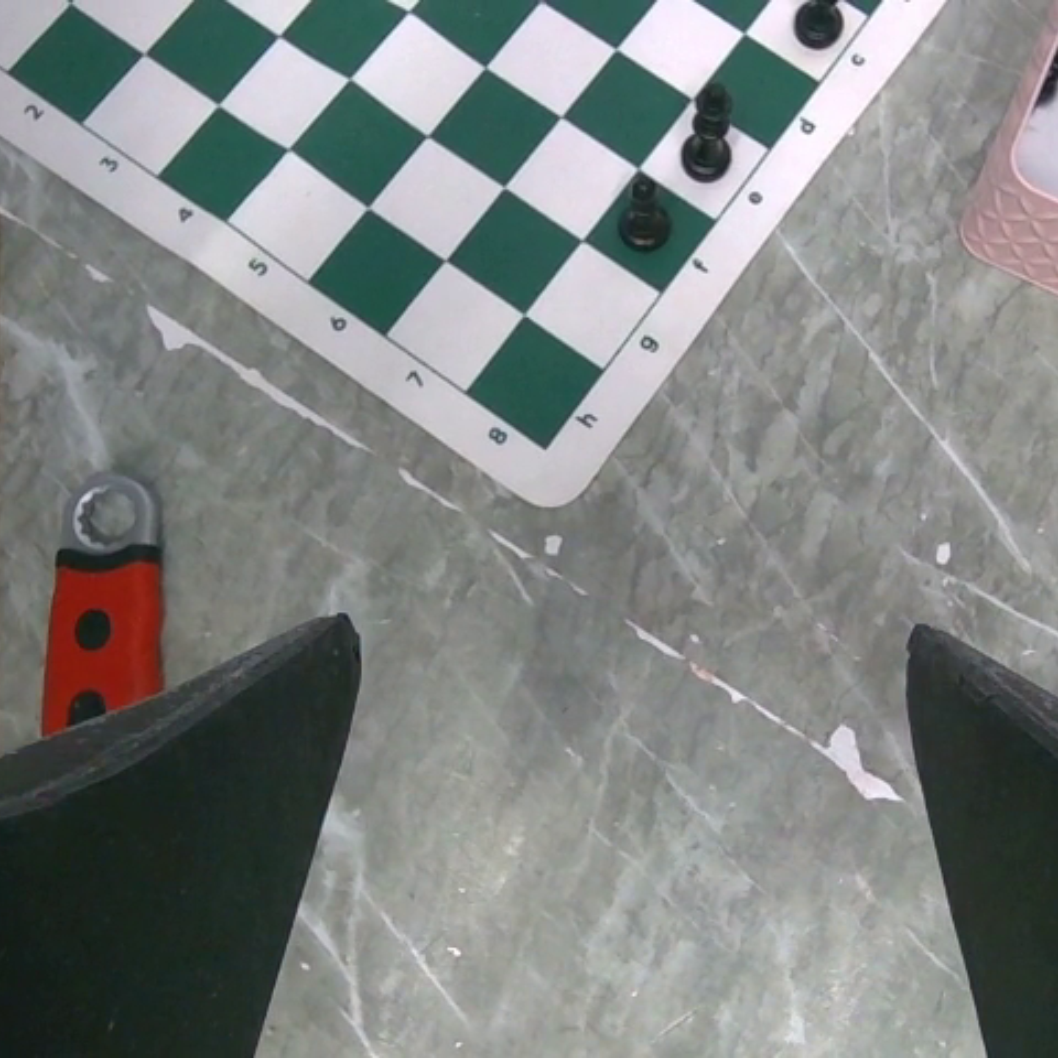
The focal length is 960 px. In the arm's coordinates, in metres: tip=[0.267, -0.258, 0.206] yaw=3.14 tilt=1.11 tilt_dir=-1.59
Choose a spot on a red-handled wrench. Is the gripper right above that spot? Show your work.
Red-handled wrench: at (109, 563)
Spot straight below the gripper: (632, 705)
Error right in the picture ≈ -0.181 m
Error up in the picture ≈ 0.045 m
Picture right, in the arm's axes = (cos(yaw), sin(yaw)) = (cos(3.14), sin(3.14)) = (-1.000, 0.002)
Picture up, in the arm's axes = (-sin(yaw), cos(yaw)) = (-0.002, -1.000)
Move = error right × picture right + error up × picture up = -0.181 × (-1.000, 0.002) + 0.045 × (-0.002, -1.000) = (0.181, -0.045) m
New position = tip + move = (0.267, -0.258) + (0.181, -0.045) = (0.448, -0.303) m
Distance to move = √(0.181² + (-0.045)²) = 0.187 m
Lined up (within 0.02 m)? 0.187 ≥ 0.02, so no
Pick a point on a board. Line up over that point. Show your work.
Board: at (375, 153)
Spot straight below the gripper: (632, 705)
Error right in the picture ≈ -0.103 m
Error up in the picture ≈ 0.208 m
Picture right, in the arm's axes = (cos(yaw), sin(yaw)) = (cos(3.14), sin(3.14)) = (-1.000, 0.002)
Picture up, in the arm's axes = (-sin(yaw), cos(yaw)) = (-0.002, -1.000)
Move = error right × picture right + error up × picture up = -0.103 × (-1.000, 0.002) + 0.208 × (-0.002, -1.000) = (0.103, -0.208) m
New position = tip + move = (0.267, -0.258) + (0.103, -0.208) = (0.370, -0.466) m
Distance to move = √(0.103² + (-0.208)²) = 0.232 m
Lined up already (within 0.02 m)? 0.232 ≥ 0.02, so no
